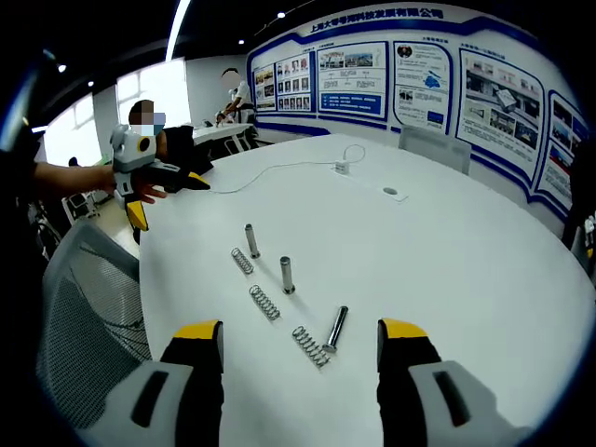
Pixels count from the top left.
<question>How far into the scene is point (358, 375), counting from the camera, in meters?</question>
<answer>around 0.158 m</answer>
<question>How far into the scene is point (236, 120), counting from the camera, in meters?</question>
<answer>around 2.447 m</answer>
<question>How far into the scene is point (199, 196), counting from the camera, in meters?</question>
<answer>around 0.503 m</answer>
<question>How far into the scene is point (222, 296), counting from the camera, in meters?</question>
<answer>around 0.247 m</answer>
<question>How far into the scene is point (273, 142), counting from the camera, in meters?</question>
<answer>around 4.037 m</answer>
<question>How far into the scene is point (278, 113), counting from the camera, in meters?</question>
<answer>around 3.382 m</answer>
